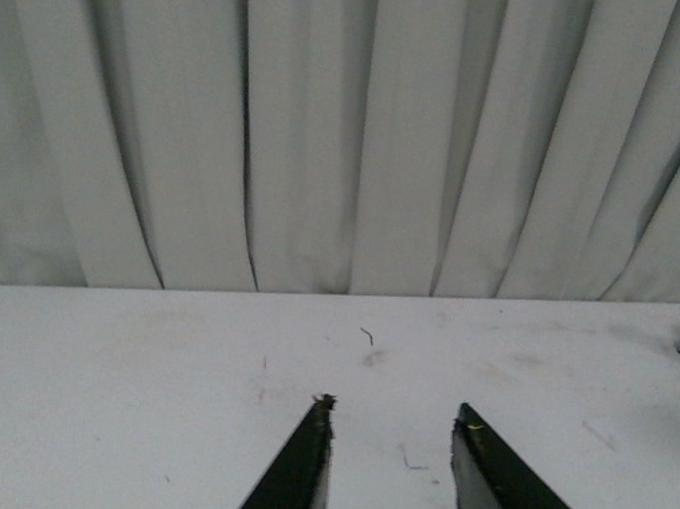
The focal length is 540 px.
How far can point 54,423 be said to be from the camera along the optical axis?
0.50 meters

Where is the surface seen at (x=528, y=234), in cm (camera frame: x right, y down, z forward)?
(22.1, -2.3, 63.2)

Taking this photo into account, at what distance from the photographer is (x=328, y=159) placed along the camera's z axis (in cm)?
58.9

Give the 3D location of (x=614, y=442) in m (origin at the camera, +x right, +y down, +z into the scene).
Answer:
(0.263, 0.180, 0.501)

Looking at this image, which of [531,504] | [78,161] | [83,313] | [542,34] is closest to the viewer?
[531,504]

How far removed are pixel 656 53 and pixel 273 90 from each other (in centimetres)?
36.6

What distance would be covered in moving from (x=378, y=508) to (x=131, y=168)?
0.44 m

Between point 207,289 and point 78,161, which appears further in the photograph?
point 207,289

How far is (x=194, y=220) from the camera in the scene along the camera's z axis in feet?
2.06

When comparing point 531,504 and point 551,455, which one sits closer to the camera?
point 531,504

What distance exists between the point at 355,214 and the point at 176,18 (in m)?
0.27

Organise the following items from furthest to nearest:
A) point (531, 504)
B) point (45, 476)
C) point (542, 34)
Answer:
point (542, 34)
point (45, 476)
point (531, 504)

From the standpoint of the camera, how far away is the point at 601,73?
0.52m

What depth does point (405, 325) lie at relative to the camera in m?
0.65

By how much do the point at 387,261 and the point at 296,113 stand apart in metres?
0.21

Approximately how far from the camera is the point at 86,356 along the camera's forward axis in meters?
0.58

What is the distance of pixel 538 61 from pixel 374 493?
0.43m

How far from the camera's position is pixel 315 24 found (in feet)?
1.69

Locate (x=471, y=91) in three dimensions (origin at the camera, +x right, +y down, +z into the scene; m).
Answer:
(0.133, -0.164, 0.554)

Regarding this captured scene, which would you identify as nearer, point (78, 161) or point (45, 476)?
point (45, 476)

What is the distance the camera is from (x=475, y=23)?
1.703 ft

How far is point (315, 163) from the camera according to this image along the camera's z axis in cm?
59.1

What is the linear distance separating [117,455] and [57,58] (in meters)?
0.38
